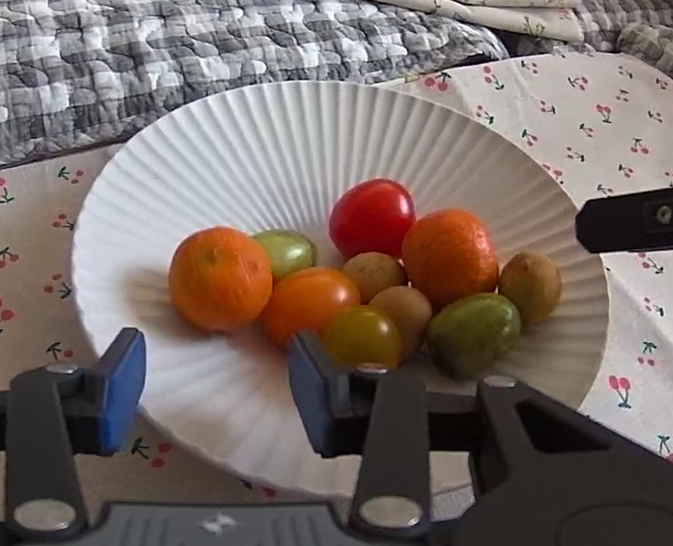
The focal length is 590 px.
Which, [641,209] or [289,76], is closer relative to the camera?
[641,209]

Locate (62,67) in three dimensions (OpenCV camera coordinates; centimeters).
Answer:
(-14.6, -11.1, 28.0)

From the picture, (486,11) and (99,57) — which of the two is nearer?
(99,57)

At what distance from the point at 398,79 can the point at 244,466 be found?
0.266m

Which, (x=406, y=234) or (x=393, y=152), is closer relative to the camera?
(x=406, y=234)

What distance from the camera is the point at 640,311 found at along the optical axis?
0.271 m

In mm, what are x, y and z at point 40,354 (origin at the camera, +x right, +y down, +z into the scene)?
(-115, 35, 210)

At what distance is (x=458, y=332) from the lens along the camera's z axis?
19.9 cm

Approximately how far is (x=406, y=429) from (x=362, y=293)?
0.143m

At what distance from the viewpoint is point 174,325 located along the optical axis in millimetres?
202

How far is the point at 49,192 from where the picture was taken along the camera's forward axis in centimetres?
26.5

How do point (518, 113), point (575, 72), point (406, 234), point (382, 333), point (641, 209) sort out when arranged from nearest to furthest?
point (641, 209), point (382, 333), point (406, 234), point (518, 113), point (575, 72)

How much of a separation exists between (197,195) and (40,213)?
0.082 meters

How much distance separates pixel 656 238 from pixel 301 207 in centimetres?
16.6

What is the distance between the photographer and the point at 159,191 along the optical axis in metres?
0.236

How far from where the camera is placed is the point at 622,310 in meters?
0.270

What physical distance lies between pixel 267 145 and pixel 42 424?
0.214 m

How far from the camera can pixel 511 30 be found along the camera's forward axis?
0.405m

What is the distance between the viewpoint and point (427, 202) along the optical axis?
10.86 inches

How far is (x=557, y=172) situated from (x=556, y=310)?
14.1cm

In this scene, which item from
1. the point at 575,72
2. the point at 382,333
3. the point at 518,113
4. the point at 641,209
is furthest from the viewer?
the point at 575,72

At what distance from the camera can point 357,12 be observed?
14.29 inches

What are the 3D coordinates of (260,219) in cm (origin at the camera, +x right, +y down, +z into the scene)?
(-3.3, -2.4, 25.8)
